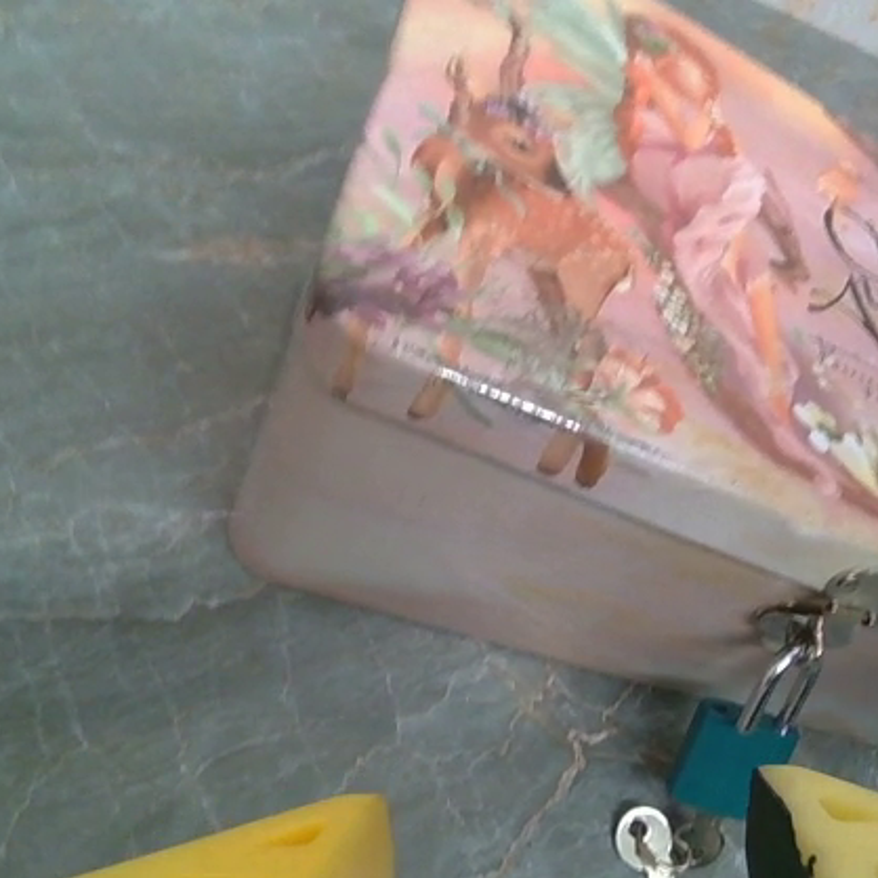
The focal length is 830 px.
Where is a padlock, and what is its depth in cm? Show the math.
Pixel: (732, 740)
Edge pixels: (716, 699), (797, 730)
Apparent size = √((797 − 716)² + (730 − 699)²) = 87 px
Actual size ≈ 2.0 cm
Depth = focal length × actual size / apparent size = 830 × 2.0 / 87 = 19.1 cm
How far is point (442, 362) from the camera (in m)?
0.126
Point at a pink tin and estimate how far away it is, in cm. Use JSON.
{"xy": [654, 356], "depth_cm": 15.5}
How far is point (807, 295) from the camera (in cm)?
20.0
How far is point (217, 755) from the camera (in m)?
0.165
